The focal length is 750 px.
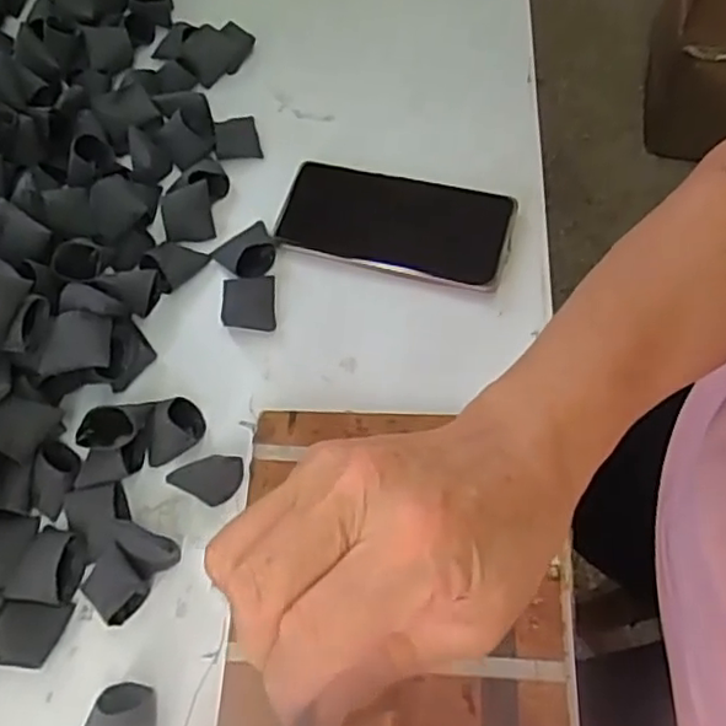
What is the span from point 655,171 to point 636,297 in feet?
4.290

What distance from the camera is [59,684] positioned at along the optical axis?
0.436 m

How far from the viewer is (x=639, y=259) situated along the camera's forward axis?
32.1cm

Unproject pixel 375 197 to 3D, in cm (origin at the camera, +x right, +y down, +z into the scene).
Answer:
(0.9, -12.1, 52.6)

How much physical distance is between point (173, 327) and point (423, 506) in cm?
36.0

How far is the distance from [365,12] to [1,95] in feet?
0.966

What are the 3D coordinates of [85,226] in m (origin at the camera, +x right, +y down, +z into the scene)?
(-0.200, -0.101, 0.535)

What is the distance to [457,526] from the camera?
19.0cm

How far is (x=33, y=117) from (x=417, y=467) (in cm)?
46.8

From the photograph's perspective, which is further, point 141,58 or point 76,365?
point 141,58

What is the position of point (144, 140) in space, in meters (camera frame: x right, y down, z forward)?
(-0.164, -0.170, 0.551)

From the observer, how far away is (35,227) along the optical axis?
0.492 metres

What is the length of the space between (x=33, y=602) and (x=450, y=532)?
1.125 feet

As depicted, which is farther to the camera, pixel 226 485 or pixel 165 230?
pixel 165 230

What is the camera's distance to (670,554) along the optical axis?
1.479 feet

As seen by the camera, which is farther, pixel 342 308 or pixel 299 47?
pixel 299 47

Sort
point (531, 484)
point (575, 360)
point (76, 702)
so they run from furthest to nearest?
1. point (76, 702)
2. point (575, 360)
3. point (531, 484)

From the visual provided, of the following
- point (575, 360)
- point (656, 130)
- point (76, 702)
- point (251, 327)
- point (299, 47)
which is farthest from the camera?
point (656, 130)

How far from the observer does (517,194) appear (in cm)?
52.6

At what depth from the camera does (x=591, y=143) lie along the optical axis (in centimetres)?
148.9

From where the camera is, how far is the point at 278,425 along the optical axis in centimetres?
46.6

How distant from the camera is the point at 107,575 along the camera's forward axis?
43.0 centimetres

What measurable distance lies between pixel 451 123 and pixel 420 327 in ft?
0.584
